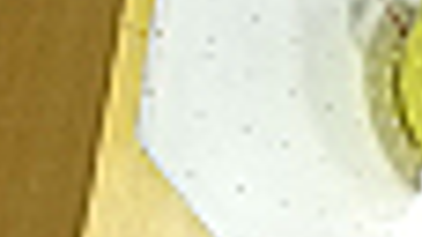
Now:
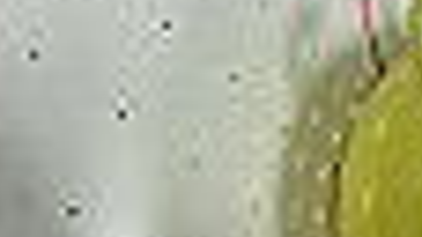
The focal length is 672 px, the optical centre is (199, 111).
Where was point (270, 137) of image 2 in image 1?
[356, 83]
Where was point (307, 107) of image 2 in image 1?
[368, 61]
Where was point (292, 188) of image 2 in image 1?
[375, 108]
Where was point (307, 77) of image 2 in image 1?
[364, 44]
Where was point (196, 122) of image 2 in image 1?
[322, 86]
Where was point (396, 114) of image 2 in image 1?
out of view
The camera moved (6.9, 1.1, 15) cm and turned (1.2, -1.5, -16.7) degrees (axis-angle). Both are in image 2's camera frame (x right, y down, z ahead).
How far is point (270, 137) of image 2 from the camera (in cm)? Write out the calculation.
Match in image 1: (356, 83)
Lens distortion: small
Without the rotation = (356, 83) rotated by (-1.2, 1.5, 16.7) degrees = (374, 146)
Disparity in x = 374 − 270 = 104 px
Pixels from centre = 374 − 199 = 175 px
Depth = (focal length × move right − pixels from centre × move ahead) / disparity = (672 × 6.9 − 175 × 15) / 104 = (4636.8 − 2625) / 104 = 2011.8 / 104 = 19.3 cm
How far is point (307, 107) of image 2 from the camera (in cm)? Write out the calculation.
Match in image 1: (368, 61)
Lens distortion: small
Without the rotation = (368, 61) rotated by (-1.2, 1.5, 16.7) degrees = (392, 128)
Disparity in x = 392 − 307 = 85 px
Pixels from centre = 392 − 199 = 193 px
Depth = (focal length × move right − pixels from centre × move ahead) / disparity = (672 × 6.9 − 193 × 15) / 85 = (4636.8 − 2895) / 85 = 1741.8 / 85 = 20.5 cm
